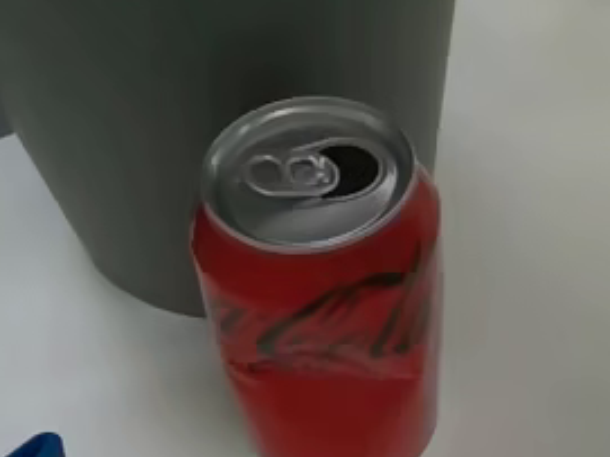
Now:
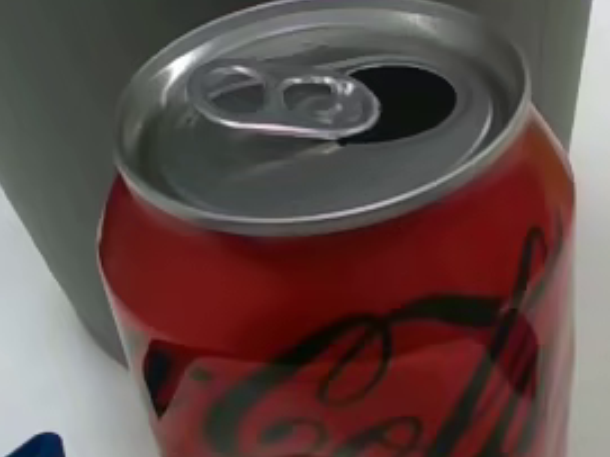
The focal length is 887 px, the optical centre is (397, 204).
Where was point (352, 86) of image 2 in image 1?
[323, 161]
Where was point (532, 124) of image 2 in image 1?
[419, 182]
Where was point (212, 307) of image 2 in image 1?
[267, 286]
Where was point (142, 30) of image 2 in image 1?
[176, 105]
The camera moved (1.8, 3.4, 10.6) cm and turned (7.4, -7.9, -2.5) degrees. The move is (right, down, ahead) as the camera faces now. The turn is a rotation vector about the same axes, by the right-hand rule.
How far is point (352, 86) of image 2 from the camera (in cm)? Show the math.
Match in image 1: (323, 161)
Lens distortion: small
With the camera's turn undone = (323, 161) rotated by (-7.4, 7.9, 2.5) degrees = (445, 275)
Shift in y = 275 - 86 = 189 px
Pixels from centre = 275 - 204 = 71 px
Depth = (focal length * move down - pixels from centre * move ahead) / shift = (887 * 3.4 - 71 * 10.6) / 189 = (3015.8 - 752.6) / 189 = 2263.2 / 189 = 12.0 cm
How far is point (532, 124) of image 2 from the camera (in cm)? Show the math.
Match in image 1: (419, 182)
Lens distortion: small
With the camera's turn undone = (419, 182) rotated by (-7.4, 7.9, 2.5) degrees = (542, 301)
Shift in y = 301 - 124 = 177 px
Pixels from centre = 301 - 204 = 97 px
Depth = (focal length * move down - pixels from centre * move ahead) / shift = (887 * 3.4 - 97 * 10.6) / 177 = (3015.8 - 1028.2) / 177 = 1987.6 / 177 = 11.2 cm
